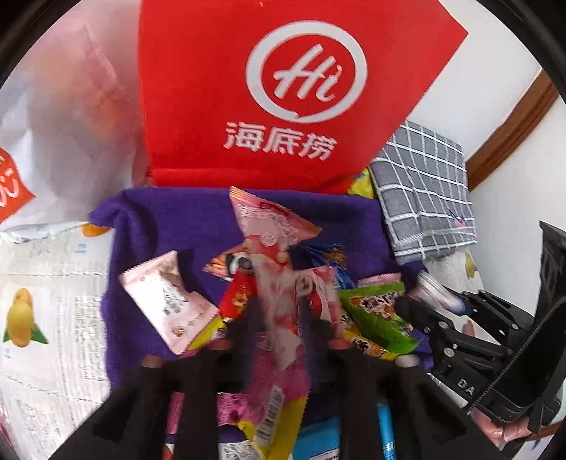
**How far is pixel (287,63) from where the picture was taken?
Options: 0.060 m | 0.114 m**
0.114 m

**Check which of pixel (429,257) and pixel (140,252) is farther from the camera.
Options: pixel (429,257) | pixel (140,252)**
pixel (429,257)

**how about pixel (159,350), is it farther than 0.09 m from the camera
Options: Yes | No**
Yes

